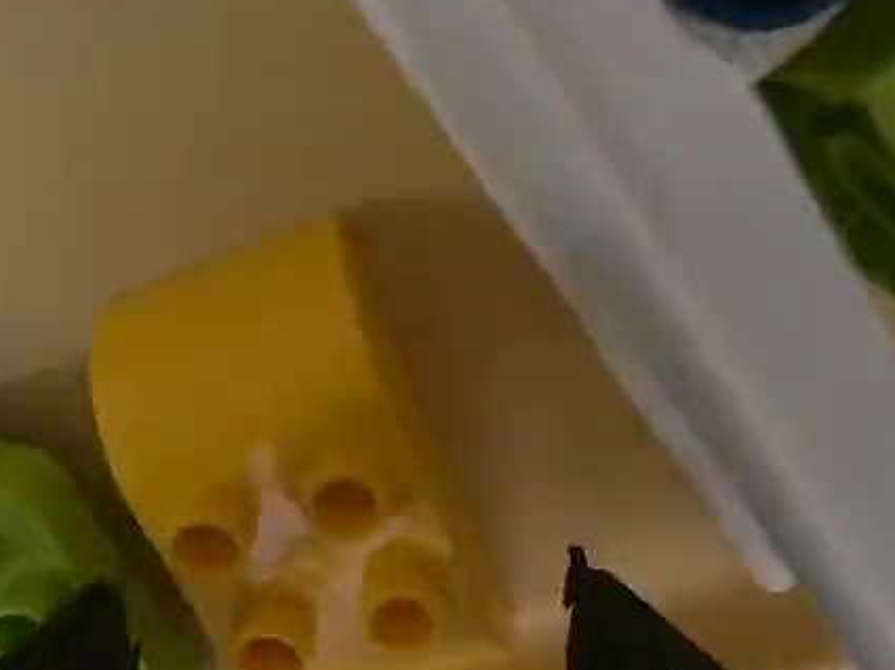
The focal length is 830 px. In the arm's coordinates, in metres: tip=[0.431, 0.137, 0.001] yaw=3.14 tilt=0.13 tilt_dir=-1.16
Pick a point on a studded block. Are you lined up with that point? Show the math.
Studded block: at (287, 464)
Spot straight below the gripper: (351, 612)
Error right in the picture ≈ -0.007 m
Error up in the picture ≈ 0.019 m
Picture right, in the arm's axes = (cos(yaw), sin(yaw)) = (cos(3.14), sin(3.14)) = (-1.000, 0.002)
Picture up, in the arm's axes = (-sin(yaw), cos(yaw)) = (-0.002, -1.000)
Move = error right × picture right + error up × picture up = -0.007 × (-1.000, 0.002) + 0.019 × (-0.002, -1.000) = (0.007, -0.019) m
Target = tip + move = (0.431, 0.137) + (0.007, -0.019) = (0.438, 0.118) m
Distance to move = √(0.007² + (-0.019)²) = 0.02025 m
Lined up (within 0.02 m)? 0.02025 ≥ 0.02, so no
